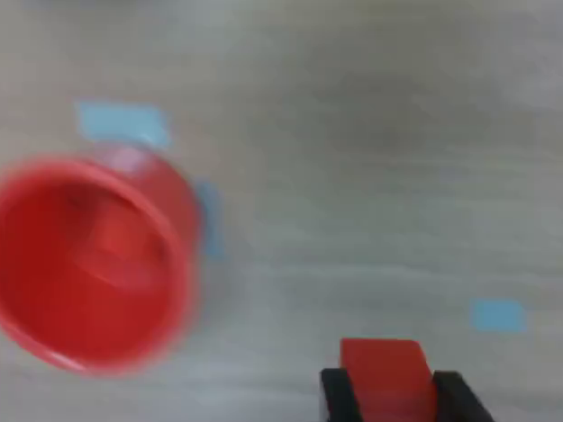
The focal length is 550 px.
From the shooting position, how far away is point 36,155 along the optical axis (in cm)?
29.5

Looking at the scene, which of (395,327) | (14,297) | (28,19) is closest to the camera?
(14,297)

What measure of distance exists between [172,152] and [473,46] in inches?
6.20

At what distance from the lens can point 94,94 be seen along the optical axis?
0.927ft

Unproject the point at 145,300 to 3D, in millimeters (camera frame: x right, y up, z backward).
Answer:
(-73, -48, -295)

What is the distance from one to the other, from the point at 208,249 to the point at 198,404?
0.339 ft

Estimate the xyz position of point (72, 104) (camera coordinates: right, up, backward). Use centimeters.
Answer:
(-10.7, 5.5, -28.5)

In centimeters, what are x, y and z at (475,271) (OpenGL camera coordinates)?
(10.5, -3.3, -30.0)

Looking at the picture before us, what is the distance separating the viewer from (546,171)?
0.280 meters

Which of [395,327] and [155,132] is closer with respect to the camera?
[155,132]

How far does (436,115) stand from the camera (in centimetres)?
27.5

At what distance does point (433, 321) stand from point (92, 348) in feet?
0.596

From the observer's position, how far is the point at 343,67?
0.886ft

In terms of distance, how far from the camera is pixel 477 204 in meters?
0.288

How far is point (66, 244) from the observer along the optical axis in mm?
291

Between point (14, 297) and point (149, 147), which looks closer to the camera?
point (14, 297)

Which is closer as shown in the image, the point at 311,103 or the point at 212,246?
the point at 311,103

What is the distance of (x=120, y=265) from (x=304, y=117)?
13.0 cm

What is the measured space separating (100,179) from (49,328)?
0.269 feet

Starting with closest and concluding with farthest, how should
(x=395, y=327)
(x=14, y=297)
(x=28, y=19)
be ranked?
1. (x=14, y=297)
2. (x=28, y=19)
3. (x=395, y=327)

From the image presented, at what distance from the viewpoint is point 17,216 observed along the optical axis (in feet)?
0.798

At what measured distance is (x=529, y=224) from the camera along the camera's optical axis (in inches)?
11.41

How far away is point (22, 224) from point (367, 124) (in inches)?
6.70
